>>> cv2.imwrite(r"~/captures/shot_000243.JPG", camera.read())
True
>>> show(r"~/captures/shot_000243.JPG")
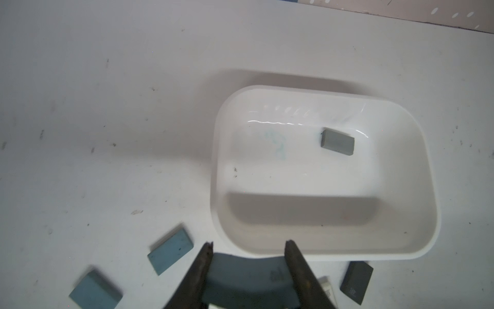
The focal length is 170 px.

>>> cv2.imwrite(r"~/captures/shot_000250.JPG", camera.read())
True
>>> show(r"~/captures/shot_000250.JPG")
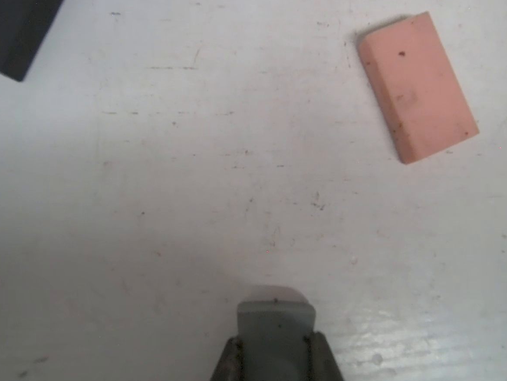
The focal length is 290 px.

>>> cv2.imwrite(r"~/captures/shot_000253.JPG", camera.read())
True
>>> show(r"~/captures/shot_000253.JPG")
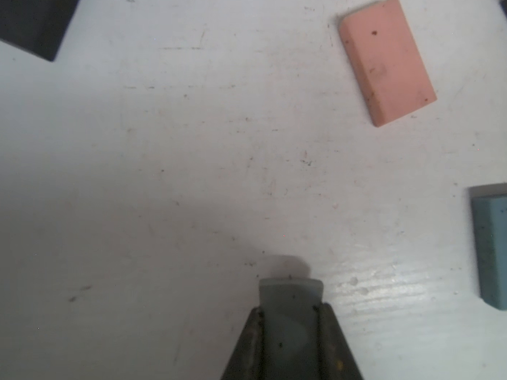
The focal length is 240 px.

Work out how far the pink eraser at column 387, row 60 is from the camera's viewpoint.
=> 9.8cm
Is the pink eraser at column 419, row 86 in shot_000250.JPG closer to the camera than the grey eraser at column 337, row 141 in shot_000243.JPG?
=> yes
